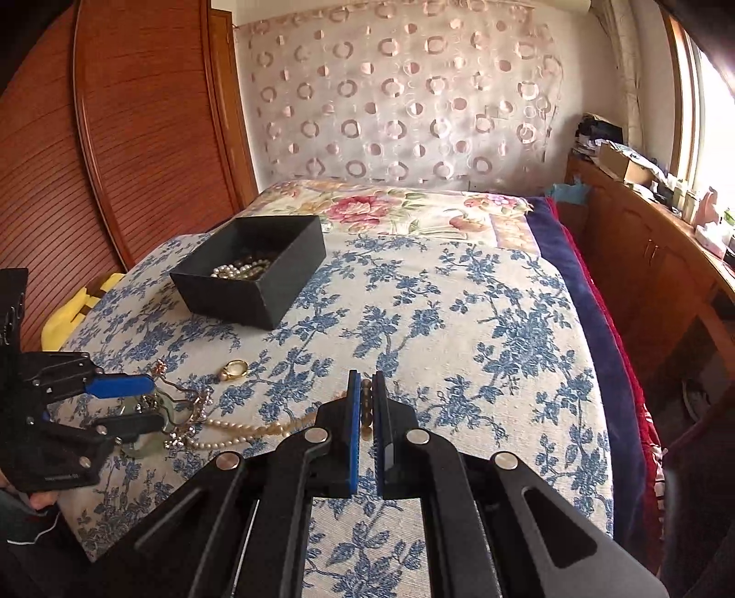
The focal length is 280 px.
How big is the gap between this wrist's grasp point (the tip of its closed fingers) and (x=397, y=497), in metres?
0.065

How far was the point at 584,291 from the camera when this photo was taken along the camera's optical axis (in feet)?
2.161

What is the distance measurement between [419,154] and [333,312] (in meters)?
1.951

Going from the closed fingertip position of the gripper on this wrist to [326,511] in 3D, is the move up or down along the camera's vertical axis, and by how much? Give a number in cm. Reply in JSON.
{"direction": "down", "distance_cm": 8.2}

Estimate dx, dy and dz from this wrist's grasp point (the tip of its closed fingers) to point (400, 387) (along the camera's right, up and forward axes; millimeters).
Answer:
(24, -19, 71)

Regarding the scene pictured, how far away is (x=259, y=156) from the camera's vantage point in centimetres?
203.4

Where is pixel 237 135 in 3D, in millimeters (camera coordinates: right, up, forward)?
(-1035, 1408, 1788)

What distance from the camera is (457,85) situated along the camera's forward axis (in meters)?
1.378

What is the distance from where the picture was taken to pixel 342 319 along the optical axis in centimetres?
25.8

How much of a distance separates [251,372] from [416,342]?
140mm

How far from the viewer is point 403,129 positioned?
170.2cm

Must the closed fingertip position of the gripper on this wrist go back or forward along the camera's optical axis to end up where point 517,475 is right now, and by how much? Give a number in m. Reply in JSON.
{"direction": "back", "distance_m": 0.069}

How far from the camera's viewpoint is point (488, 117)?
1470 mm

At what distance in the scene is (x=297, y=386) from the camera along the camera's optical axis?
207 mm

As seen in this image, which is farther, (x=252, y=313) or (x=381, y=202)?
(x=381, y=202)

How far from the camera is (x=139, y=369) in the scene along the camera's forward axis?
223mm

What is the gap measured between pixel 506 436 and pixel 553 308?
155 mm

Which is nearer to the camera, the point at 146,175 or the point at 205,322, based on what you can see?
the point at 205,322

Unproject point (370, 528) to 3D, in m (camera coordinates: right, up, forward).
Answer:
(0.003, -0.124, 0.127)

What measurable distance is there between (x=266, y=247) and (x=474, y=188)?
1.969m

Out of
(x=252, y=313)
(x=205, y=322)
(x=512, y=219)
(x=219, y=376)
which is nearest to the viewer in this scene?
(x=219, y=376)

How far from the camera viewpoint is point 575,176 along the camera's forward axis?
1.370 metres

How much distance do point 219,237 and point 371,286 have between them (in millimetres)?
201

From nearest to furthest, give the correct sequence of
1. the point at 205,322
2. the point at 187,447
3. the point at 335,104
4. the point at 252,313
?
the point at 187,447
the point at 252,313
the point at 205,322
the point at 335,104

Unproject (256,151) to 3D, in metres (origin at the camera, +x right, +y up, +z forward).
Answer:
(-0.929, 1.354, 2.004)

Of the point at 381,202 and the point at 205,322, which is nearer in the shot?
the point at 205,322

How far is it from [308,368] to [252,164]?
8.140ft
